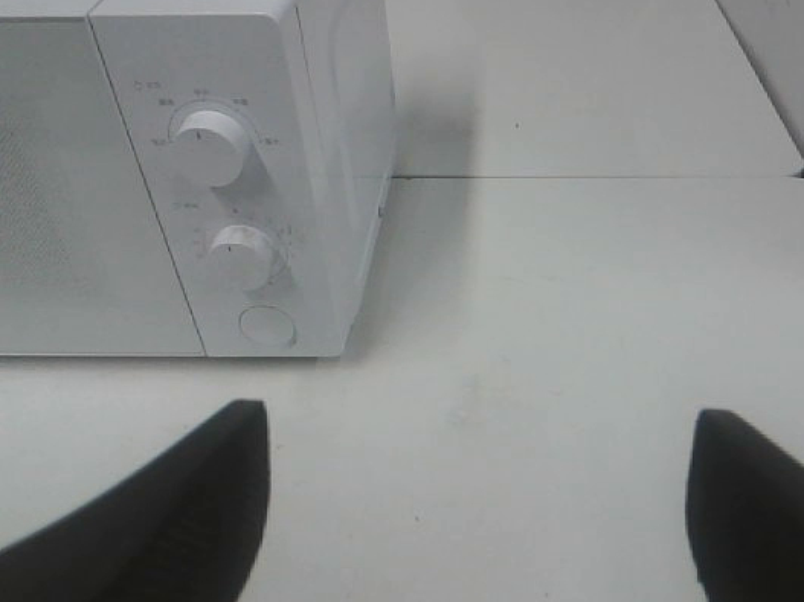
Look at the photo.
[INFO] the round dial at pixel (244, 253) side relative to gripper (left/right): left
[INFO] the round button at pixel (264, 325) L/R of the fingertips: left
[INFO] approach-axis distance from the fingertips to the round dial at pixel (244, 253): 30 centimeters
